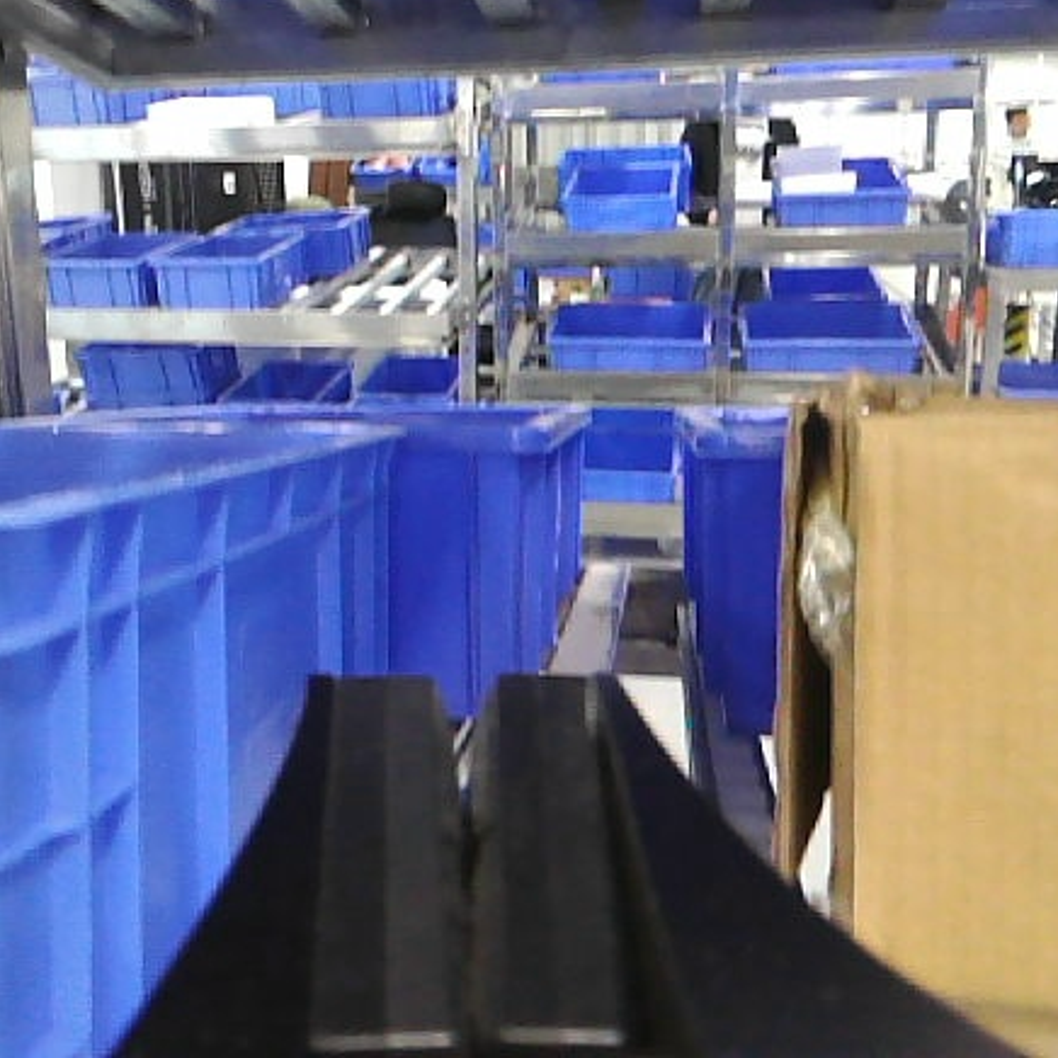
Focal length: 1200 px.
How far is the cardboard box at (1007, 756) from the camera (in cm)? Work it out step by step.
Actual size ≈ 16.3 cm
Opposite edges: (1007, 404), (1007, 1005)
Size in the image = 1005 − 404 = 601 px
Depth = focal length × actual size ÷ size in the image = 1200 × 16.3 ÷ 601 = 32.5 cm
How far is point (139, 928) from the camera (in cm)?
33.1
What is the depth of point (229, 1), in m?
0.99
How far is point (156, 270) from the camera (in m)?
2.81
